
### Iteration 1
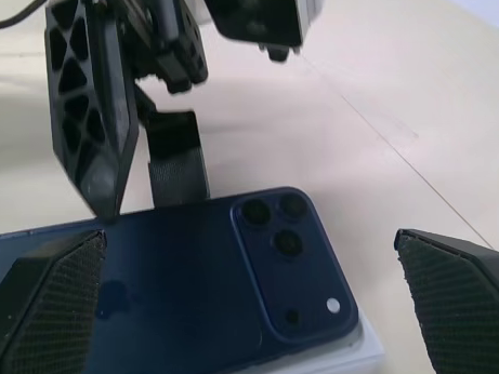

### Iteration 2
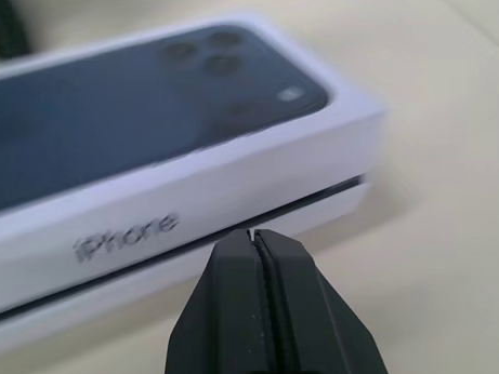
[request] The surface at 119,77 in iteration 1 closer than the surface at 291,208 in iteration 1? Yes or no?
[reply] Yes
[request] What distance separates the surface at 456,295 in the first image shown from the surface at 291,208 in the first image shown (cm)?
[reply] 14.1 cm
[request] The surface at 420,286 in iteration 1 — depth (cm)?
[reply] 9.4 cm
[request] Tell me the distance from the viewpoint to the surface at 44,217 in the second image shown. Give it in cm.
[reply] 9.7 cm
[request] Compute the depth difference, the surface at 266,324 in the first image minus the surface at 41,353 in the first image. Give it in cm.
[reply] 11.9 cm
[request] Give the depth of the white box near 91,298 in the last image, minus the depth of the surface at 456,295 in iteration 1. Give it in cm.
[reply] 4.0 cm
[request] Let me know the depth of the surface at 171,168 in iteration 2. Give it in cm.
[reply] 10.7 cm
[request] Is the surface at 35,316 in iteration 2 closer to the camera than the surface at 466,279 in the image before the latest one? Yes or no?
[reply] No
